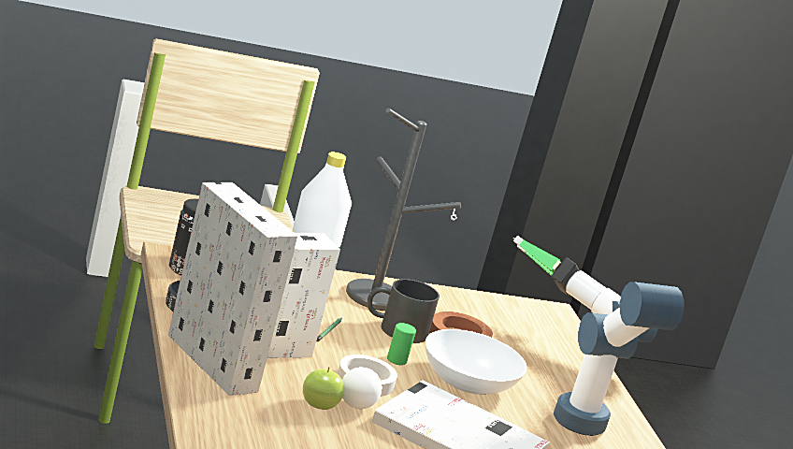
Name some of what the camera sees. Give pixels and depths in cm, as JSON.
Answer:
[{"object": "cylinder", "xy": [401, 343], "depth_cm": 277.3}, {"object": "bowl", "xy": [474, 361], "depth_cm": 285.0}]

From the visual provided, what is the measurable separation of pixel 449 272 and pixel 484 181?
1.03 m

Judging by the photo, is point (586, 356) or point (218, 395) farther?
point (586, 356)

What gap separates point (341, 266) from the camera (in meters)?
5.16

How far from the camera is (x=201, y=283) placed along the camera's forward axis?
2.59 m

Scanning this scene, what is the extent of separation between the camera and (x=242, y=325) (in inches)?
98.35

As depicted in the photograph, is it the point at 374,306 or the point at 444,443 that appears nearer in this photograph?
the point at 444,443

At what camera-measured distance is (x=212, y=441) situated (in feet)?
7.86

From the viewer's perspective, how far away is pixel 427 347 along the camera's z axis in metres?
2.75

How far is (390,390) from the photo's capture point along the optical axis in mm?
2678

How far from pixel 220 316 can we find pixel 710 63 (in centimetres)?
254.3

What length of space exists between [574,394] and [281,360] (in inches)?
19.60

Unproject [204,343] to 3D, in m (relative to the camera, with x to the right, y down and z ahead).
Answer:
(-0.307, 0.190, 2.586)

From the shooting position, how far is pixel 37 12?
6852 mm

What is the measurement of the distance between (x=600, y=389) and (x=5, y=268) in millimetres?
2330

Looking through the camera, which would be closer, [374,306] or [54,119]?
[374,306]

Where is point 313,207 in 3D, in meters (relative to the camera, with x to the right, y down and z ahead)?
(-0.140, -0.029, 2.746)

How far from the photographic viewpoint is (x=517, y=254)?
4777mm
